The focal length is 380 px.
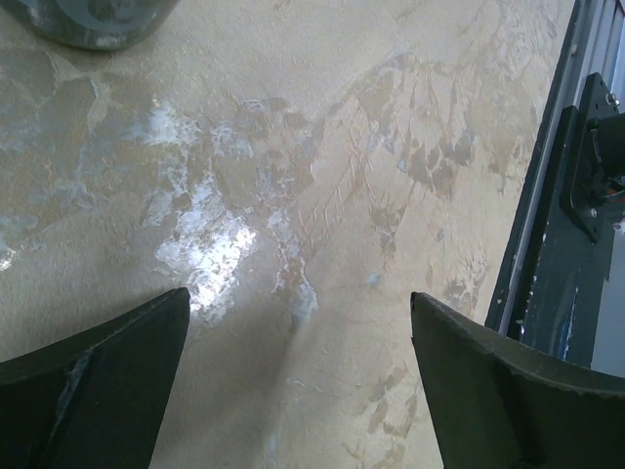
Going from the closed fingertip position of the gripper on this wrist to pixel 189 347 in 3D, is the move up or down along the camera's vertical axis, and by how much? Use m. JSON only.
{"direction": "down", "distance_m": 0.020}

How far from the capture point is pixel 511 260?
0.304m

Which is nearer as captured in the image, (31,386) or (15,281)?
(31,386)

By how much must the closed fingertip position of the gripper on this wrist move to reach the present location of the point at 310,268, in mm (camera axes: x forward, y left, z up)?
(42, -4, 9)

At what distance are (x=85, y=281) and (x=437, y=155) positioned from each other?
220mm

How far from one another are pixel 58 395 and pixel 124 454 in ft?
0.122

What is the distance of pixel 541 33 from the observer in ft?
1.265

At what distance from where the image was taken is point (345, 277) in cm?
20.2

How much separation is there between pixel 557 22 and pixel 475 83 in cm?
21.1

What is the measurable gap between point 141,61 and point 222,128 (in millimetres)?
41

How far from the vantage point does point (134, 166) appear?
14.8 centimetres

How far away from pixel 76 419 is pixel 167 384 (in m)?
0.049

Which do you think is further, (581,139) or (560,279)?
(581,139)

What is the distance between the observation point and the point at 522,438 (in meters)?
0.069

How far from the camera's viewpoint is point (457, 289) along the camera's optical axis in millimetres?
257

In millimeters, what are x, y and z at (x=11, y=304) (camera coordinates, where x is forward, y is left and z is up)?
(121, 99, -22)

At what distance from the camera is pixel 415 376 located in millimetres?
225

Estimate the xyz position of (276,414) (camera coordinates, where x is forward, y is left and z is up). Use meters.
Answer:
(0.171, 0.019, -0.080)

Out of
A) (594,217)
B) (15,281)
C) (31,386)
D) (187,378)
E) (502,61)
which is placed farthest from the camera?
(594,217)

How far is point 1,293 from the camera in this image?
0.395 ft

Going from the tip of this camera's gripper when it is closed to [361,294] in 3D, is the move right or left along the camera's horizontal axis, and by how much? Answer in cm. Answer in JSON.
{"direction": "right", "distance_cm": 3.2}

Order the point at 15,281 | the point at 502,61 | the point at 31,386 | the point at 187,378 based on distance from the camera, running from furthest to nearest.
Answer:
the point at 502,61, the point at 187,378, the point at 15,281, the point at 31,386

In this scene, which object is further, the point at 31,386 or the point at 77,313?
the point at 77,313

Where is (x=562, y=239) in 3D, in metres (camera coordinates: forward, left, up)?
(0.347, -0.224, -0.002)

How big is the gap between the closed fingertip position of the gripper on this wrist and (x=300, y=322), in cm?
3.9

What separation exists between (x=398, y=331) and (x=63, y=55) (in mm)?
203

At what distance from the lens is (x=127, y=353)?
3.92 inches
